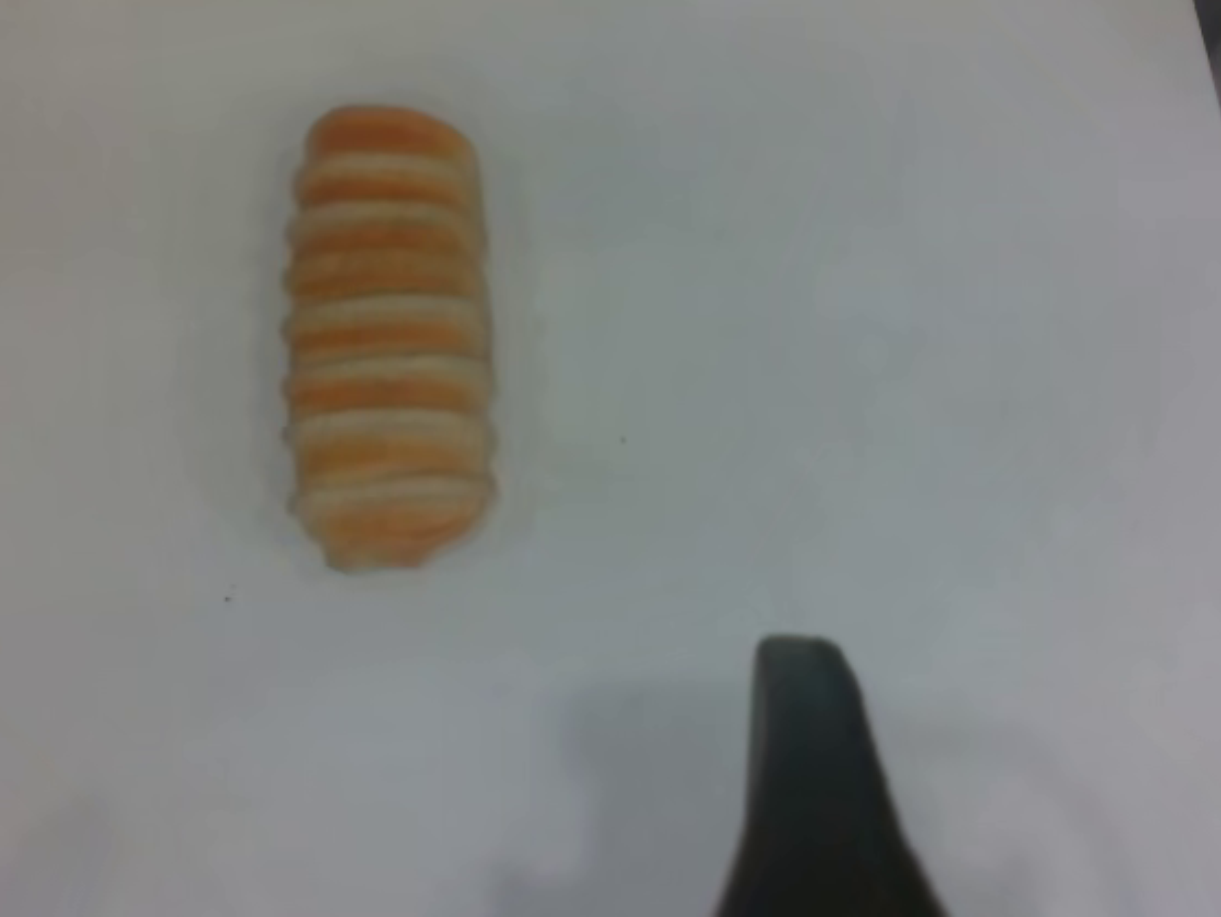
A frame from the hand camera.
Prompt: is the bread at x=390, y=436 thinner than 80 mm across
Response: Yes.

Prompt: Before I go further, how long is the bread at x=390, y=436?
Response: 143 mm.

Prompt: How far does the camera sit from the bread at x=390, y=436?
Response: 385 mm.

